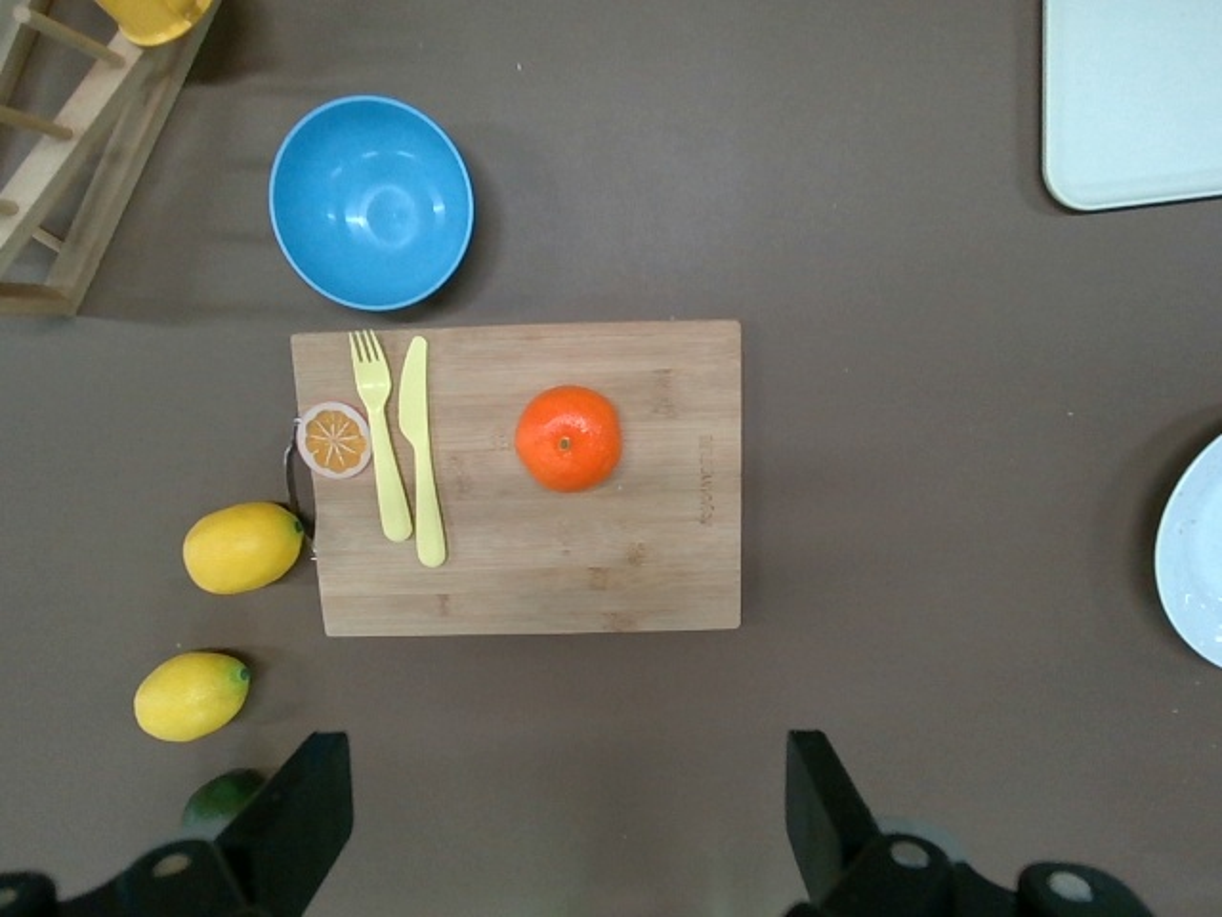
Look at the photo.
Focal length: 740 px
Operator: If the left half of the photo were blacked out, could you still see the part of the plate @ (1190, 530)?
A. yes
B. no
Robot: A.
Operator: Which vertical edge of the picture, right or left, is furthest from the plate @ (1190, 530)?
A. left
B. right
Robot: A.
